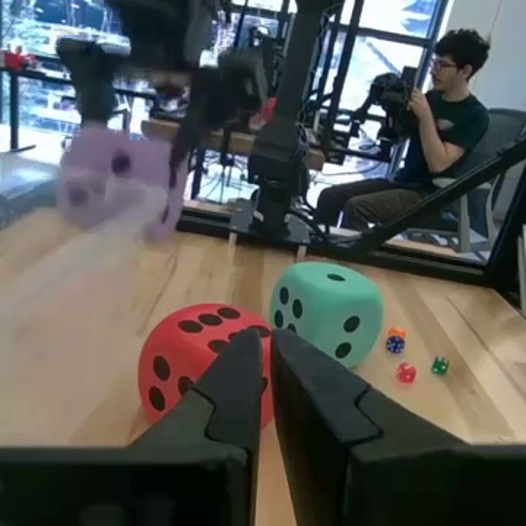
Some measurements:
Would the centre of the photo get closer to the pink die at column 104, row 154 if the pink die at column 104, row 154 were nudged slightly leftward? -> no
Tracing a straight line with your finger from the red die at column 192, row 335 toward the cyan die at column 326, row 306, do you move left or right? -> right
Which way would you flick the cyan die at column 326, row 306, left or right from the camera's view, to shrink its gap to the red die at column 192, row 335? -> left
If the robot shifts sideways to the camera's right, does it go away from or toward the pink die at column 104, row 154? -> away from
